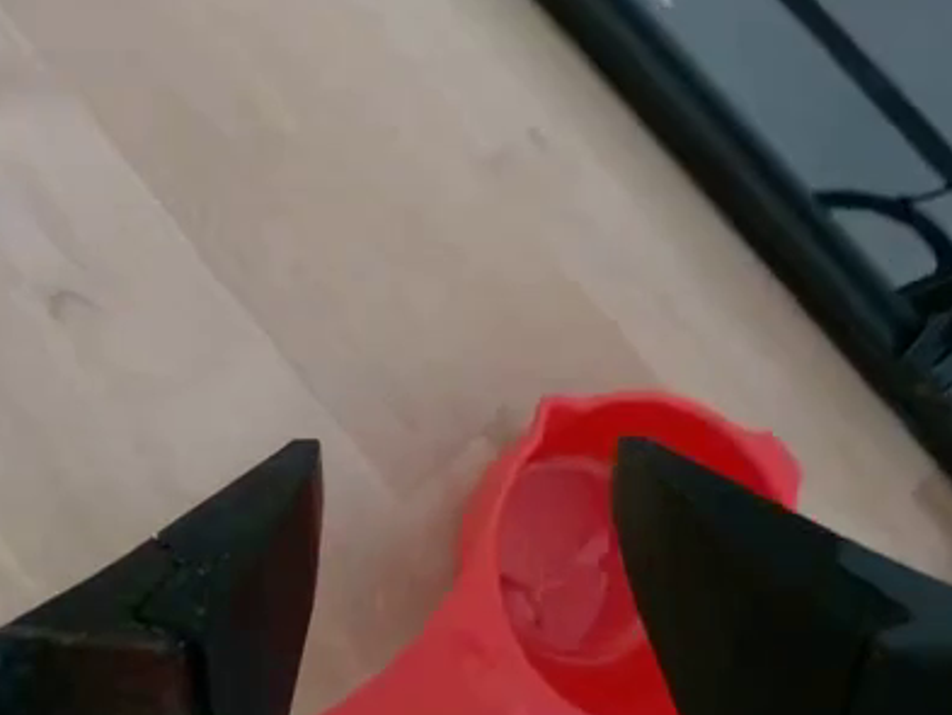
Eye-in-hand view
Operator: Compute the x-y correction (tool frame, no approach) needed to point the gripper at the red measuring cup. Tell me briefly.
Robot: Go 19 millimeters right and 80 millimeters down.
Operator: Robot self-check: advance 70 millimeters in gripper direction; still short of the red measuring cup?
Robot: Nope.
